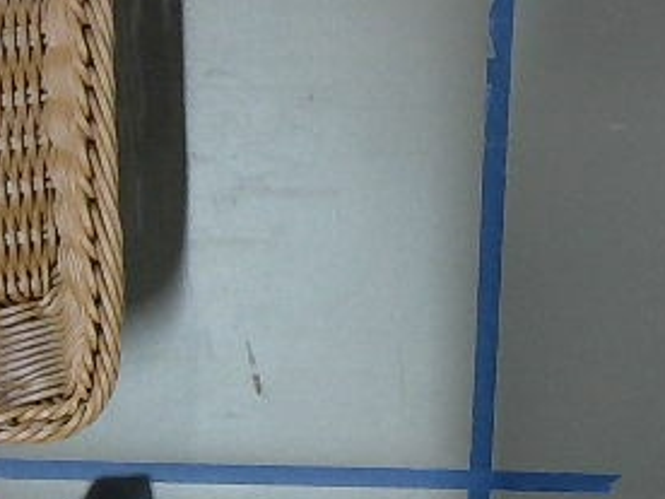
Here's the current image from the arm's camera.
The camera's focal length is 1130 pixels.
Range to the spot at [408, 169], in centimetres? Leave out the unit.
47.4
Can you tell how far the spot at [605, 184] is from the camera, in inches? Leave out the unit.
18.5
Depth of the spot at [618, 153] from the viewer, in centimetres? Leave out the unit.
46.5
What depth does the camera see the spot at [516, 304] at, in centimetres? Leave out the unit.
48.8
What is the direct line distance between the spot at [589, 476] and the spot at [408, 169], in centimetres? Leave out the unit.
16.4
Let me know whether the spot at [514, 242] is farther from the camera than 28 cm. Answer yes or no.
Yes
